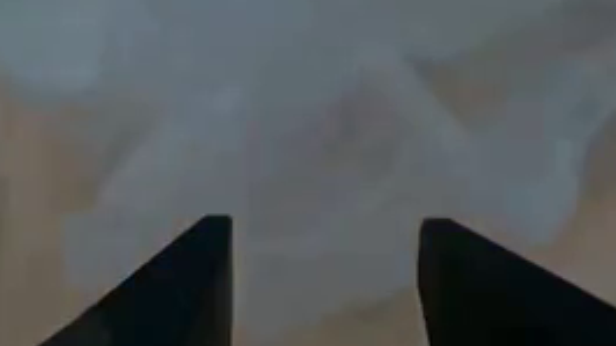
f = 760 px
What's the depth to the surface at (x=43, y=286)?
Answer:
About 25.7 cm.
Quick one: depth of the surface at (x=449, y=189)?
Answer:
About 24.0 cm.
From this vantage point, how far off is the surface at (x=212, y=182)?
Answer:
About 26.1 cm.
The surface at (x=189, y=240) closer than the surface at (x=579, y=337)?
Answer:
No.
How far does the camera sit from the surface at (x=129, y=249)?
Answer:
About 25.6 cm.
